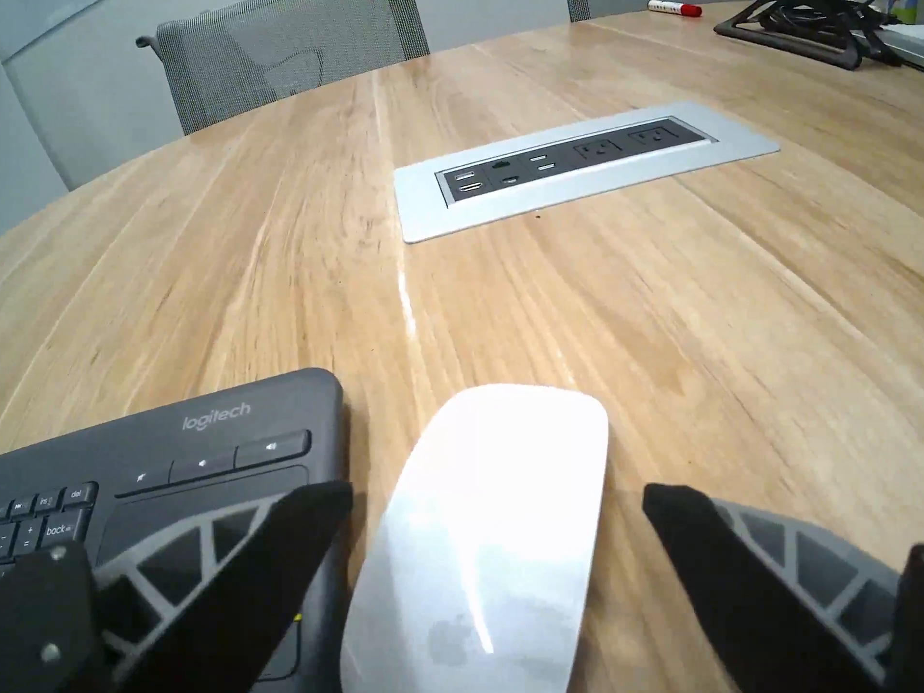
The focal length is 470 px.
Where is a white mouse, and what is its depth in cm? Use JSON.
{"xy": [465, 614], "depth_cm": 10.6}
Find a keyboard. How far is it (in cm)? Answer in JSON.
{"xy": [105, 485], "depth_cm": 14.8}
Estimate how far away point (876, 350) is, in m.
0.156
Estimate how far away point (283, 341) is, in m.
0.222
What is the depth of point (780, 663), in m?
0.062
